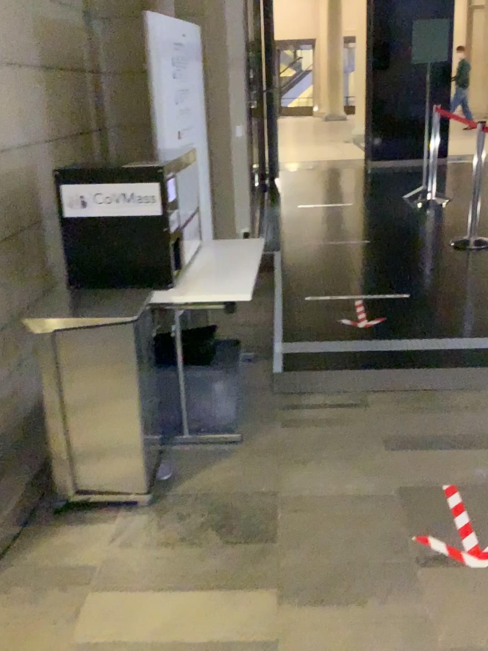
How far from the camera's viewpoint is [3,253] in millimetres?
3403

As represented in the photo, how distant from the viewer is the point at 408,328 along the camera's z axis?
4430 millimetres

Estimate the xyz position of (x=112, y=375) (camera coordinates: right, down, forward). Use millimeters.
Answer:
(-476, 184, 2655)

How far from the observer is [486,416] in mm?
3363

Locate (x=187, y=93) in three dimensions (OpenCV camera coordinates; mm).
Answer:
(-353, -1454, 4583)

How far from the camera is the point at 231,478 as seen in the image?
296cm

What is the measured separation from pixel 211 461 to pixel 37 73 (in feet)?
7.53

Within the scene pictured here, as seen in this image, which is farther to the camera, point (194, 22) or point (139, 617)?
point (194, 22)

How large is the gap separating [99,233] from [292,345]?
1.56 metres

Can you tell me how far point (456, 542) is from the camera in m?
2.46

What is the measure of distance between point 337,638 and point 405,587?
313 mm

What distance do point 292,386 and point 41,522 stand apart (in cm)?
155

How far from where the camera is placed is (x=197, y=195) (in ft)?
15.7

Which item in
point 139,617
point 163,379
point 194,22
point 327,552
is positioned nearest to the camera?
point 139,617

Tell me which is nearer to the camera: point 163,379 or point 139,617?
point 139,617

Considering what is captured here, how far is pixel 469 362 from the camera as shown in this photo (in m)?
3.98

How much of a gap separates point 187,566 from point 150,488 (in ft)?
1.70

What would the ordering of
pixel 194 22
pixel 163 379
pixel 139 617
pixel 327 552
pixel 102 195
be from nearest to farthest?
1. pixel 139 617
2. pixel 327 552
3. pixel 102 195
4. pixel 163 379
5. pixel 194 22

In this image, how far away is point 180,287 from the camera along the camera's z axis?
3.08 m

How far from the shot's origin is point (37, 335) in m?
2.63

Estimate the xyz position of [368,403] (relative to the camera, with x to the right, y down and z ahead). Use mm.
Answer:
(613, 385, 3580)

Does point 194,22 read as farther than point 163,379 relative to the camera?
Yes

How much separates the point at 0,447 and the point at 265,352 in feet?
5.29
